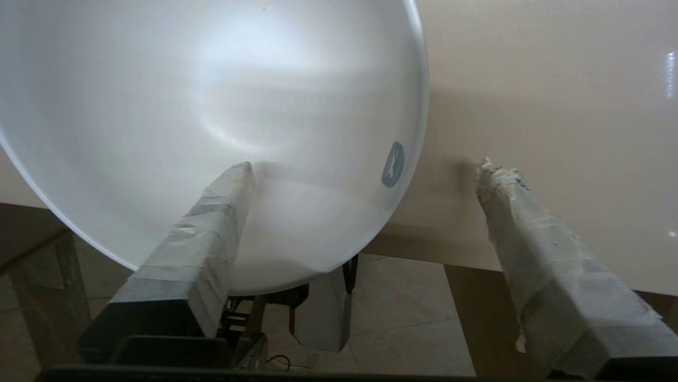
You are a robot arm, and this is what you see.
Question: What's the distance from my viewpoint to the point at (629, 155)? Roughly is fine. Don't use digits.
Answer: Six inches.

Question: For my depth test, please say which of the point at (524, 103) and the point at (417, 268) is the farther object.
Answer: The point at (417, 268).

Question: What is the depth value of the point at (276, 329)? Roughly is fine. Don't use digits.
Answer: Fifty-five inches.

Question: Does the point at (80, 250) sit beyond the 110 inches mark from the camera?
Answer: No.

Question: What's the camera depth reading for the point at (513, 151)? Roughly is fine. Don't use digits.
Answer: Six inches.

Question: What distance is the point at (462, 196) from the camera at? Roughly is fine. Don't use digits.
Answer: Six inches.

